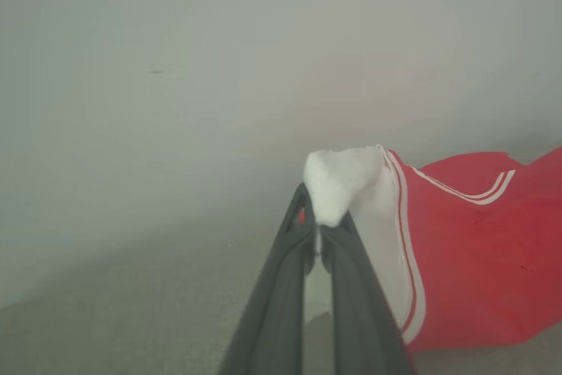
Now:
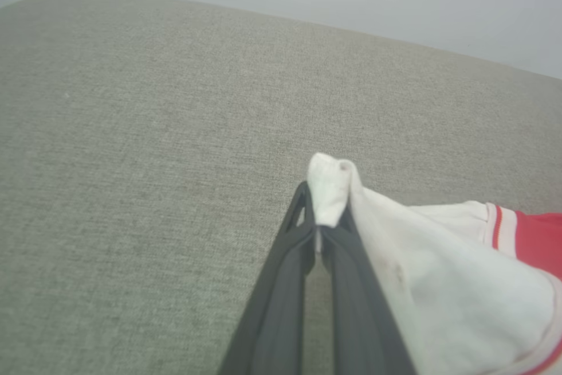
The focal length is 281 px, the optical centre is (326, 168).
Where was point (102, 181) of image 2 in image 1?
out of view
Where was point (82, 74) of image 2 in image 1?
out of view
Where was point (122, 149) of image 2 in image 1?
out of view
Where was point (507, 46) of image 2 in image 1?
[485, 140]
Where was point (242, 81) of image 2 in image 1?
out of view
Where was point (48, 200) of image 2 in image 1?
out of view
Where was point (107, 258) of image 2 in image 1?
out of view
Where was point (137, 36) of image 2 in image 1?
out of view
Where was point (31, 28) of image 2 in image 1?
out of view
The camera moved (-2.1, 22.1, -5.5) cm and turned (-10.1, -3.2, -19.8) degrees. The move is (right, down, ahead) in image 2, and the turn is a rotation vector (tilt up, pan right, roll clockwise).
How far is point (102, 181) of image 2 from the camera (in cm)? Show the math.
Match in image 1: out of view, so can't triangulate
Depth ≈ 14.9 cm
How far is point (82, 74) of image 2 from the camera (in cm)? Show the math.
Match in image 1: out of view, so can't triangulate
Depth ≈ 20.3 cm
